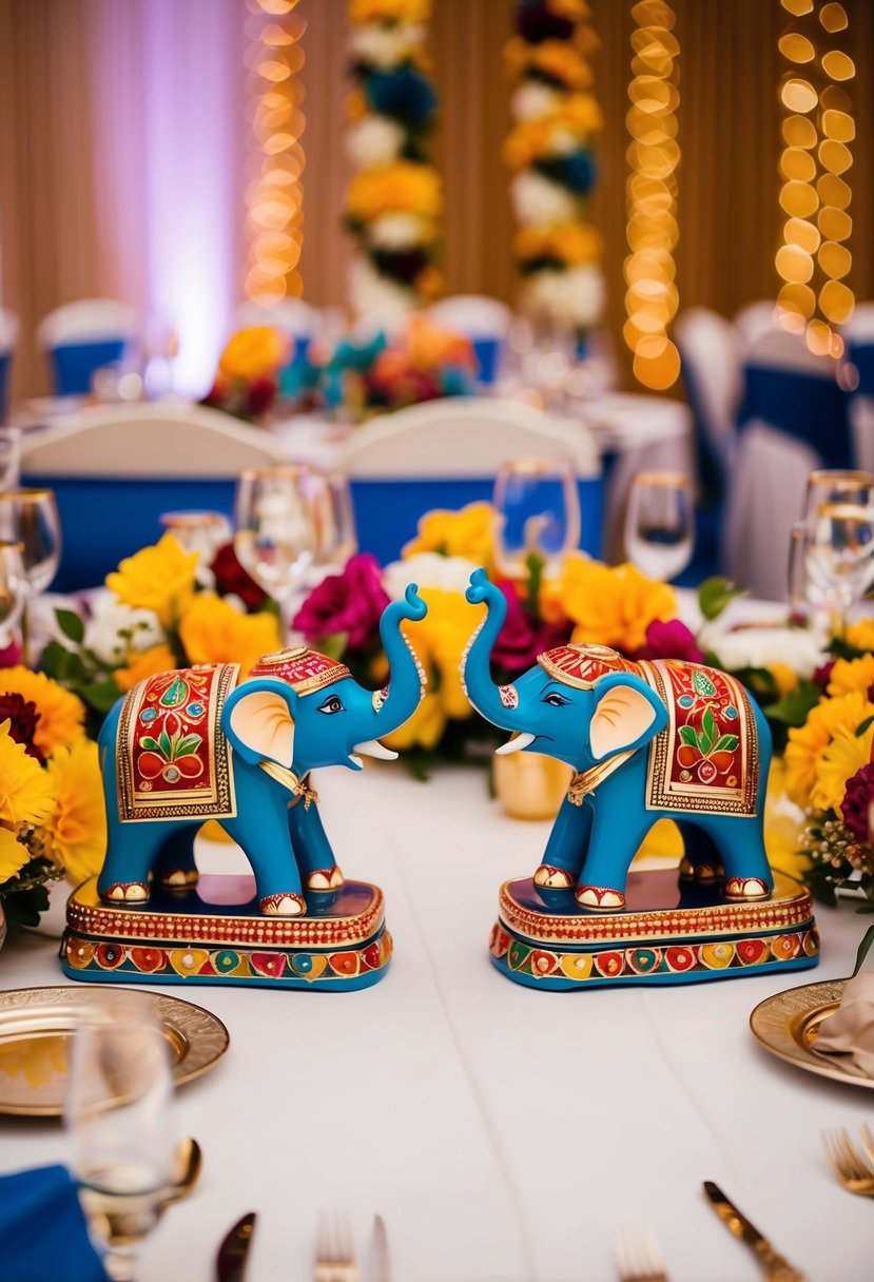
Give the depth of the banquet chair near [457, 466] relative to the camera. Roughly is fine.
That's 325 cm.
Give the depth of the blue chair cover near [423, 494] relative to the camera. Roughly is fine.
That's 325 cm.
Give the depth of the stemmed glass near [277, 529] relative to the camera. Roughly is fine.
That's 224 cm.
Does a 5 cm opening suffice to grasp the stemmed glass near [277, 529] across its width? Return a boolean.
false
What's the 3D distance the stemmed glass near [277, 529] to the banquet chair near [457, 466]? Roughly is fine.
I'd say 103 cm.
